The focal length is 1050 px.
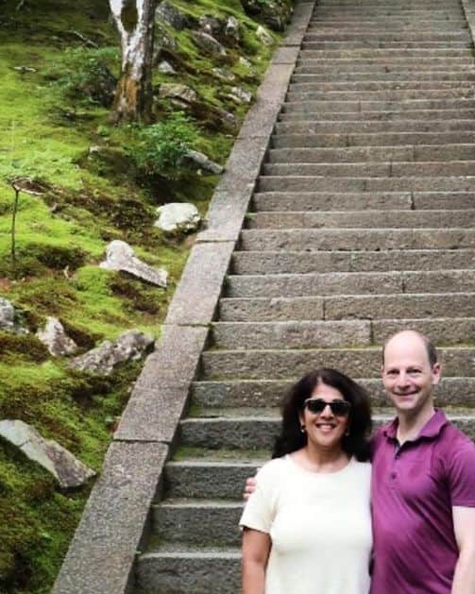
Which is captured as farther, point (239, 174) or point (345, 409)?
point (239, 174)

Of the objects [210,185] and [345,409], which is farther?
[210,185]

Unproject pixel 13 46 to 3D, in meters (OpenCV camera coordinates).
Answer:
(-2.62, -2.95, 12.77)

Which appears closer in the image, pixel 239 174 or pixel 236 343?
pixel 236 343

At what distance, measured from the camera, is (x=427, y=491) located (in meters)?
3.34

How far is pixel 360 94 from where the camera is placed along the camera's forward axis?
40.6ft

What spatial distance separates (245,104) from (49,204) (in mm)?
3891

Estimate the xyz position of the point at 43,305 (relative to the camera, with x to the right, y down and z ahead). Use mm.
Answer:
(-1342, 62, 7496)

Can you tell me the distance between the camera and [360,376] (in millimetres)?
6956

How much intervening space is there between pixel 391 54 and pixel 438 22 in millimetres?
2487

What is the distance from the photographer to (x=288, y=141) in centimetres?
1111

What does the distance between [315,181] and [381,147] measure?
1.03m

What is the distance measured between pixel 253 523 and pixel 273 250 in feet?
18.1

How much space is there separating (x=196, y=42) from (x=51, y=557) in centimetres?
916

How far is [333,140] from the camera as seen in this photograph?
36.0 ft

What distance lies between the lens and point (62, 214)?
29.3 ft

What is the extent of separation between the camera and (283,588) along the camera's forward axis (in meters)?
3.39

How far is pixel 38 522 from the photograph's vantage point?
5.57 meters

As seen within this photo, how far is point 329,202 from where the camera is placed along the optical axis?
9.59 m

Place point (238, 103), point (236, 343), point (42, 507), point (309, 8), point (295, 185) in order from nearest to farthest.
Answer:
1. point (42, 507)
2. point (236, 343)
3. point (295, 185)
4. point (238, 103)
5. point (309, 8)

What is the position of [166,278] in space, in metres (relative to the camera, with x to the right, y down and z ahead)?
(-0.55, -0.15, 8.39)

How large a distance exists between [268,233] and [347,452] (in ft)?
17.9

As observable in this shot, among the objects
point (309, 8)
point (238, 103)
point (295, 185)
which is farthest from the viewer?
point (309, 8)
